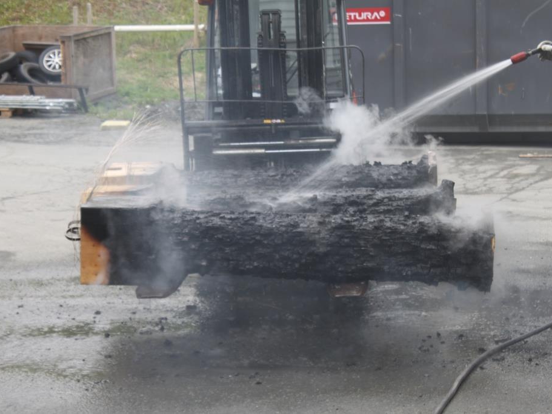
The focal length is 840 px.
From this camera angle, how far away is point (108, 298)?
708cm

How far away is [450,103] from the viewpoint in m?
13.6

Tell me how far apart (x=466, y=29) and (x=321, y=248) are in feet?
27.8

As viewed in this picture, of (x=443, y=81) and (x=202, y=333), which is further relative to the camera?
(x=443, y=81)

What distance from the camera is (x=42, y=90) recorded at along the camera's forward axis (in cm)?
1724

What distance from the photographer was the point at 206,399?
519 centimetres

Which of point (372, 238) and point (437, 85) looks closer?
point (372, 238)

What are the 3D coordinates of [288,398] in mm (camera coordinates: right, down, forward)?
(75, 1179, 5181)

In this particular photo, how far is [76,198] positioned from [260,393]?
240 inches

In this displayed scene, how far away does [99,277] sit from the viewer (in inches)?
231

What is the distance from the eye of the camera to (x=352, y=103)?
841 cm

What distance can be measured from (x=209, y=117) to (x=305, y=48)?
122 cm

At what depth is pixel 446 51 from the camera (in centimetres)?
1347

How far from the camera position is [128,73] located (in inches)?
781

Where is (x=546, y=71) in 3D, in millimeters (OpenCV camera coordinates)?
(4263, -2136, 13284)

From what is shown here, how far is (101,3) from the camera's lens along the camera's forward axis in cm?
2462

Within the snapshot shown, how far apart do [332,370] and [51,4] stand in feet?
69.8

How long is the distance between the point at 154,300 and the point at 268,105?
2.32 meters

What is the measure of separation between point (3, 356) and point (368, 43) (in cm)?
919

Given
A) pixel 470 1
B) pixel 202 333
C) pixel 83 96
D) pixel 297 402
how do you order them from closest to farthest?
pixel 297 402 → pixel 202 333 → pixel 470 1 → pixel 83 96

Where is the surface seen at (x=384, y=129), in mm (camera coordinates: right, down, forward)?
(1338, -957, 10396)

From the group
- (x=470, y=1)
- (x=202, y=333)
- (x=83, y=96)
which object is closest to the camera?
(x=202, y=333)

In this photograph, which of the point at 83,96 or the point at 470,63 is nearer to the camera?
the point at 470,63
